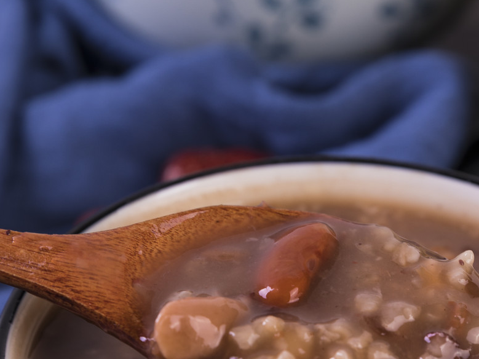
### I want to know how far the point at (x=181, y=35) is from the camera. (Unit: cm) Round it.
45 centimetres

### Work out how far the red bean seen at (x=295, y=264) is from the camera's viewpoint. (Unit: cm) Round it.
28 centimetres

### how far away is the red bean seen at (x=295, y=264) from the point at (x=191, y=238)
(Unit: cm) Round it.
2 centimetres

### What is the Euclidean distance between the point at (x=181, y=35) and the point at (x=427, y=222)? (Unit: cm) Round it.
15 centimetres

